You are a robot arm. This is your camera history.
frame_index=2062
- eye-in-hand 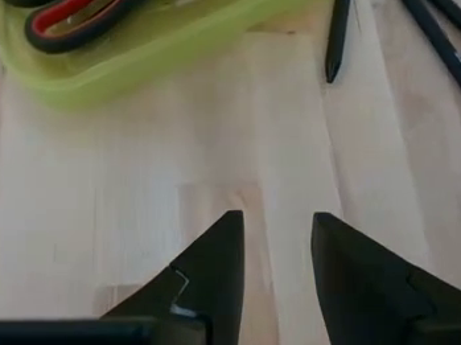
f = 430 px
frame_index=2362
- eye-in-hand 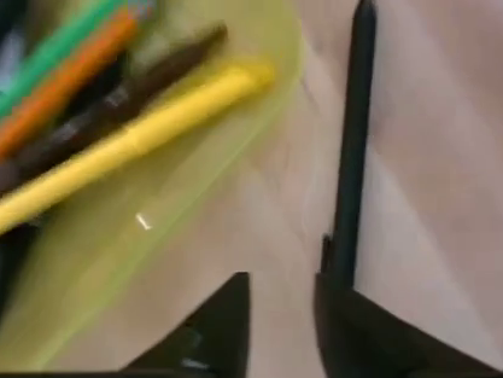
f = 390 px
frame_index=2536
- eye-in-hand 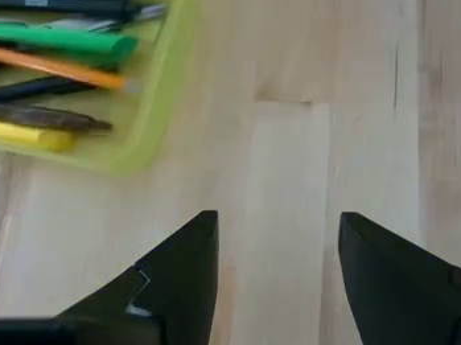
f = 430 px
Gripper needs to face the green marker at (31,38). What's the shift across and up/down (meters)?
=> left by 0.141 m and up by 0.033 m
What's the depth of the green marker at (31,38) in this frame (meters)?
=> approx. 0.265 m
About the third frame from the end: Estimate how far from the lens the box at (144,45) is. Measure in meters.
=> approx. 0.243 m
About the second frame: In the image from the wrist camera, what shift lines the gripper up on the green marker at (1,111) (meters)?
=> left by 0.107 m and up by 0.044 m
